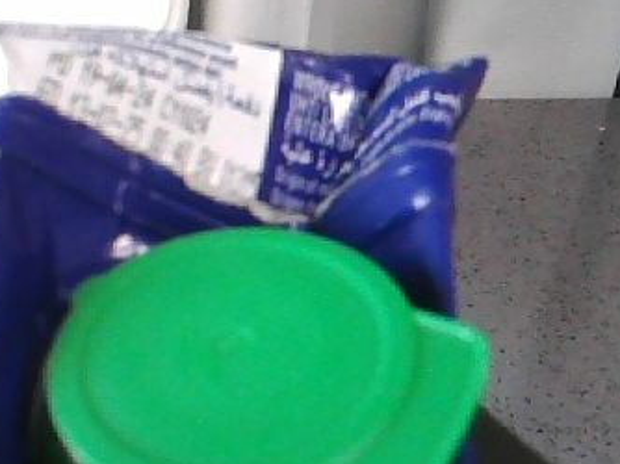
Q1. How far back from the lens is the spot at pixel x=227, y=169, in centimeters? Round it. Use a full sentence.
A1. From the viewpoint of this photo, the spot at pixel x=227, y=169 is 9 centimetres away.

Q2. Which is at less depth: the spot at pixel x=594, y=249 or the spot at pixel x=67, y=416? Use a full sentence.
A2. Comparing the spot at pixel x=594, y=249 and the spot at pixel x=67, y=416, the smaller distance from the camera belongs to the spot at pixel x=67, y=416.

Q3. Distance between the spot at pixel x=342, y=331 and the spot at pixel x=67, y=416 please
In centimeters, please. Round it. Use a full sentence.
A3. From the spot at pixel x=342, y=331 to the spot at pixel x=67, y=416 it is 2 centimetres.

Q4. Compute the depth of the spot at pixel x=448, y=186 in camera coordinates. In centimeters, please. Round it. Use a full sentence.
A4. The distance from the camera to the spot at pixel x=448, y=186 comes out to 8 centimetres.

